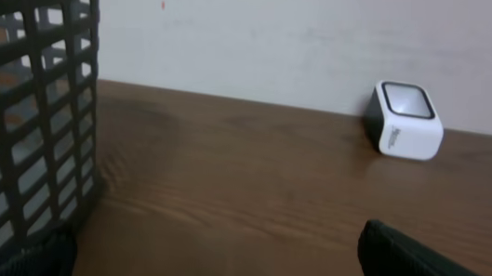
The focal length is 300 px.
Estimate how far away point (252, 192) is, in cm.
37.0
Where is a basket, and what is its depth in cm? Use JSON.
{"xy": [8, 12], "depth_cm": 14.5}
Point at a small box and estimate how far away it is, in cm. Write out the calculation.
Position in the image: (402, 120)
Opposite edges: (364, 114), (441, 126)
Size in pixels = sqrt((441 - 364)^2 + (126 - 114)^2) = 78 px
Real size ≈ 12.6 cm
Distance from the camera = focal length * real size / size in pixels = 300 * 12.6 / 78 = 48.5 cm
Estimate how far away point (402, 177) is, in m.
0.42
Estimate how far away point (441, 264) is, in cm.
6.5
